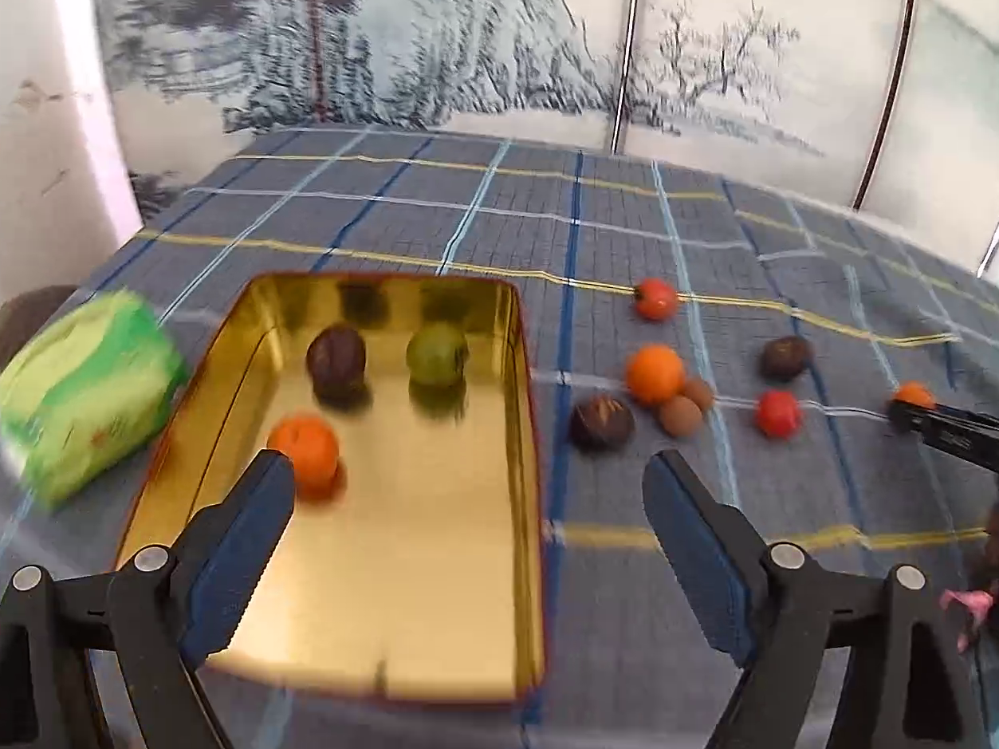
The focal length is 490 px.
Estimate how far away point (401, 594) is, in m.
0.20
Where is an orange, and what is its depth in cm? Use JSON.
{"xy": [656, 372], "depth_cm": 28.0}
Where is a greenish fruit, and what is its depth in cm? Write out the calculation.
Pixel: (439, 346)
Opposite edges: (437, 323), (437, 387)
Apparent size = 387 - 323 = 64 px
Actual size: about 3.7 cm
Depth = focal length * actual size / apparent size = 490 * 3.7 / 64 = 28.3 cm
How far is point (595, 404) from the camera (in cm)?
26.8
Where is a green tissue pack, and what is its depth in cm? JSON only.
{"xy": [94, 383], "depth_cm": 21.9}
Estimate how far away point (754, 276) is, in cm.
41.0
